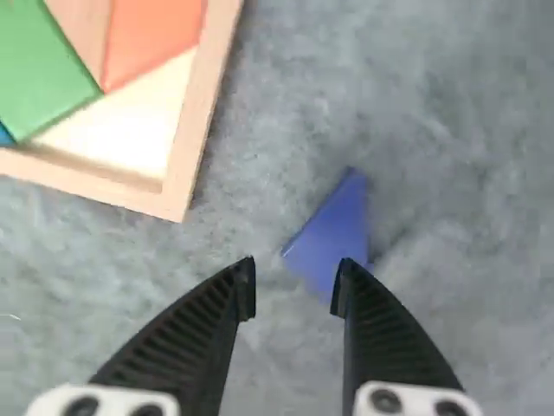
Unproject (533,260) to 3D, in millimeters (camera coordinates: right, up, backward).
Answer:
(108, -23, -163)

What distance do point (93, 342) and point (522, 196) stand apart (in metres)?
0.19

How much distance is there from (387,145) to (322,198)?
31 millimetres

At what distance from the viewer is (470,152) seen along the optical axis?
5.77 inches

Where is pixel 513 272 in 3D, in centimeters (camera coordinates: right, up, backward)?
(10.1, -2.9, -16.5)

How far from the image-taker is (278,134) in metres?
0.14

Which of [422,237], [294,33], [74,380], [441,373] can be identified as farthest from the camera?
[74,380]

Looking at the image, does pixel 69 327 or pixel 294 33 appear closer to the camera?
pixel 294 33

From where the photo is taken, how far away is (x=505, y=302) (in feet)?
0.56

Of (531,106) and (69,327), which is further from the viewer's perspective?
(69,327)

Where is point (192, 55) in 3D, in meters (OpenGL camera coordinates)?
(-0.026, 0.048, -0.129)

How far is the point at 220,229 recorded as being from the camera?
158mm

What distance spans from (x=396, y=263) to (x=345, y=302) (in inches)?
2.31

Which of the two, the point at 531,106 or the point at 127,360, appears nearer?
the point at 127,360

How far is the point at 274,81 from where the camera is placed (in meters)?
0.14

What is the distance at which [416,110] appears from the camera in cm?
14.1

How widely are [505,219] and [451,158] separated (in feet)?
0.12

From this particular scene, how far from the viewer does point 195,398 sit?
0.251ft

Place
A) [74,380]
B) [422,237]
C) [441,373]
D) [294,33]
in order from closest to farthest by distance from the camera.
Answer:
[441,373] < [294,33] < [422,237] < [74,380]

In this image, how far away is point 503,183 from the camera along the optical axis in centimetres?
15.1

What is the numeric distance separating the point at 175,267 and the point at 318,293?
0.06 meters

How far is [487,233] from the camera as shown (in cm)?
15.9

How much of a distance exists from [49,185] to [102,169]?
0.065 feet
